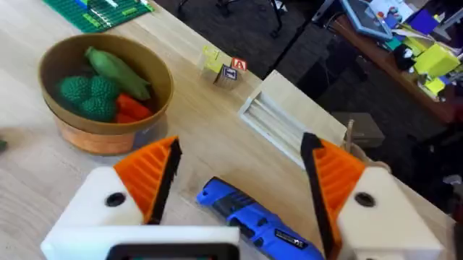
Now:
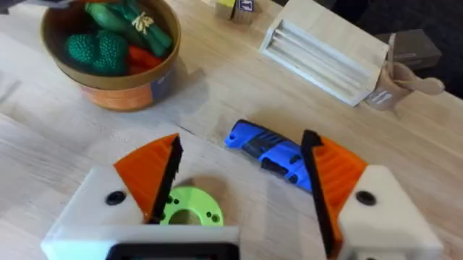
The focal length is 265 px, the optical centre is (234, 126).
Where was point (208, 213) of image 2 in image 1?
out of view
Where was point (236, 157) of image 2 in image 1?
[205, 214]
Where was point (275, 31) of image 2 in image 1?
[253, 100]
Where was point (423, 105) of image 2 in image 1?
hidden
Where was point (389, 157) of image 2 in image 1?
hidden
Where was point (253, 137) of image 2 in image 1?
[224, 196]
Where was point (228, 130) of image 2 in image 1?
[201, 186]
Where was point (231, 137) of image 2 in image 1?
[204, 193]
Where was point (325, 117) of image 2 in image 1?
[290, 184]
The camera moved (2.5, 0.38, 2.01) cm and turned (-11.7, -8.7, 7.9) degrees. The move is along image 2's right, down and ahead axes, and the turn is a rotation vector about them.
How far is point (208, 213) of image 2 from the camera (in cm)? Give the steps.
In image 1: out of view, so can't triangulate
Depth by eye ≈ 31.2 cm
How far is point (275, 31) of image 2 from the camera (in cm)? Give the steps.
In image 1: (253, 100)
Lens distortion: small
Without the rotation = (253, 100) rotated by (11.7, 8.7, -7.9) degrees = (288, 37)
Parallax in x = 288 - 275 = 13 px
Pixels from centre = 288 - 234 = 54 px
Depth = (focal length * move right - pixels from centre * move ahead) / parallax = (265 * 2.5 - 54 * 2.01) / 13 = (662.5 - 108.54) / 13 = 553.96 / 13 = 42.6 cm
